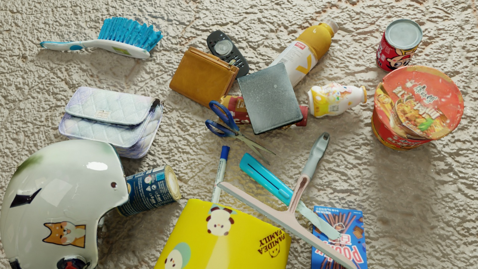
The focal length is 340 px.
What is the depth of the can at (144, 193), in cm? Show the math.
Edge pixels: (116, 207), (179, 188)
True span ≈ 12.8 cm
Span in the image = √((179 − 116)² + (207 − 188)²) = 66 px
Depth = focal length × true span ÷ span in the image = 340 × 12.8 ÷ 66 = 65.9 cm
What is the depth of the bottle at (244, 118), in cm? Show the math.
Edge pixels: (220, 103), (307, 111)
True span ≈ 17.7 cm
Span in the image = √((307 − 220)² + (111 − 103)²) = 87 px
Depth = focal length × true span ÷ span in the image = 340 × 17.7 ÷ 87 = 69.2 cm
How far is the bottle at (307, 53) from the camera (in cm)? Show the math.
Edge pixels: (286, 71), (335, 22)
True span ≈ 14.3 cm
Span in the image = √((335 − 286)² + (71 − 22)²) = 69 px
Depth = focal length × true span ÷ span in the image = 340 × 14.3 ÷ 69 = 70.5 cm
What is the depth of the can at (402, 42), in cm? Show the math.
Edge pixels: (410, 19), (383, 70)
True span ≈ 11.1 cm
Span in the image = √((410 − 383)² + (70 − 19)²) = 58 px
Depth = focal length × true span ÷ span in the image = 340 × 11.1 ÷ 58 = 65.1 cm
